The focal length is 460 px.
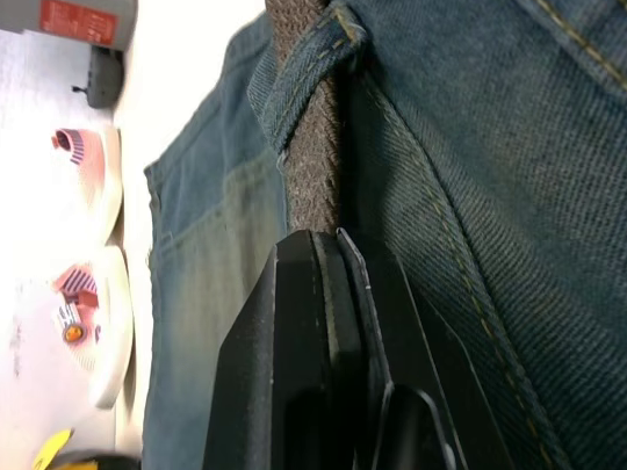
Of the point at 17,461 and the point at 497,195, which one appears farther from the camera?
the point at 17,461

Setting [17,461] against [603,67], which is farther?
[17,461]

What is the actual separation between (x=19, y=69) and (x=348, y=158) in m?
0.656

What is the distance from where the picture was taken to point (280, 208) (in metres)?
0.167

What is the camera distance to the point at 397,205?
103 millimetres

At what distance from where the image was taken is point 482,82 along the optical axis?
8.3 centimetres

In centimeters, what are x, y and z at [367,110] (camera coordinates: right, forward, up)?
(1.3, 11.2, 3.1)

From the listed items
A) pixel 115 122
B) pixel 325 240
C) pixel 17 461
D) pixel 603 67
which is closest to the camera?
pixel 603 67

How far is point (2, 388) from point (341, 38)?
549 millimetres

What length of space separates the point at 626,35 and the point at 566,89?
1.1 cm

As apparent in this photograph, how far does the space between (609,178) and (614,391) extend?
1.25 inches

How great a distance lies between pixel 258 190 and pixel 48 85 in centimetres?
55.8

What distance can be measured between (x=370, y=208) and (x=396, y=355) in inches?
2.16

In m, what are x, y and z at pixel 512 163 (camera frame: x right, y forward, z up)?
(0.034, 0.078, 0.012)

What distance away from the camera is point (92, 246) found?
526 mm

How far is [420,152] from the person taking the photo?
0.099 m

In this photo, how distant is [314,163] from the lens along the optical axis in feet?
0.360

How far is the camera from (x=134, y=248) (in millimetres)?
477

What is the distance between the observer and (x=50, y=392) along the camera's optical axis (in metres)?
0.501

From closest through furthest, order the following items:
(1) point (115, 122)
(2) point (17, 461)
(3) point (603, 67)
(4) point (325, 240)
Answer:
(3) point (603, 67), (4) point (325, 240), (2) point (17, 461), (1) point (115, 122)

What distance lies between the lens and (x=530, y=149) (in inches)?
3.01

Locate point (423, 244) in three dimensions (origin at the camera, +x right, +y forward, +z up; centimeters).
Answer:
(2.3, 9.6, -0.2)

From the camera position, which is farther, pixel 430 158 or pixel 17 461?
pixel 17 461
